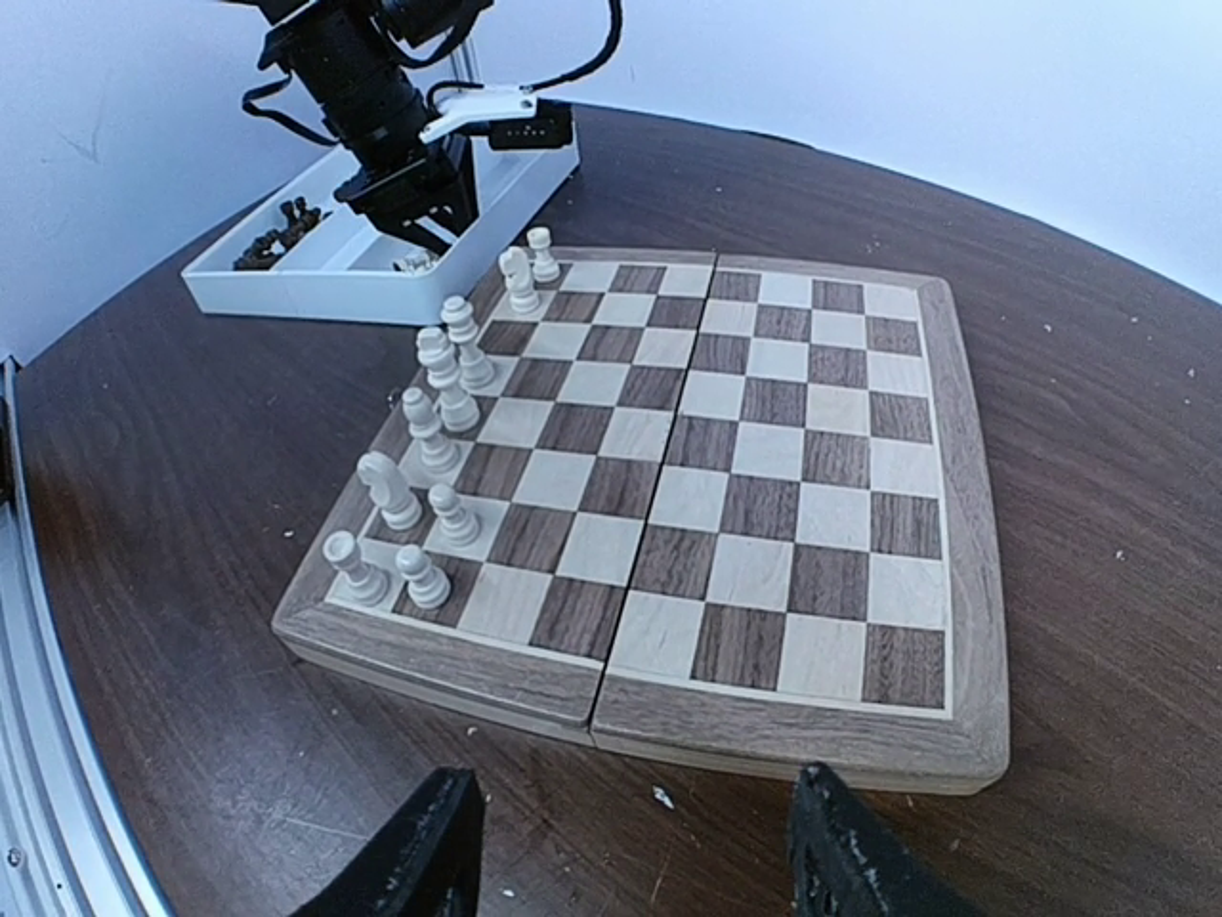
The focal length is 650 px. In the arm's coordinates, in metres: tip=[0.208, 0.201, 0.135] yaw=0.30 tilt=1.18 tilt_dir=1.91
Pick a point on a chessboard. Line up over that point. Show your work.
Chessboard: at (732, 568)
Where the gripper would land: (671, 882)
Offset right in the picture ≈ 0.028 m
Offset up in the picture ≈ 0.108 m
Picture right, in the arm's axes = (cos(yaw), sin(yaw)) = (cos(0.30), sin(0.30)) = (0.955, 0.296)
Picture up, in the arm's axes = (-sin(yaw), cos(yaw)) = (-0.296, 0.955)
Move = offset right × picture right + offset up × picture up = 0.028 × (0.955, 0.296) + 0.108 × (-0.296, 0.955) = (-0.005, 0.111) m
Goal = tip + move = (0.208, 0.201) + (-0.005, 0.111) = (0.203, 0.312) m
Length of the move = √((-0.005)² + 0.111²) = 0.111 m
Already lined up (within 0.02 m)? 0.111 ≥ 0.02, so no
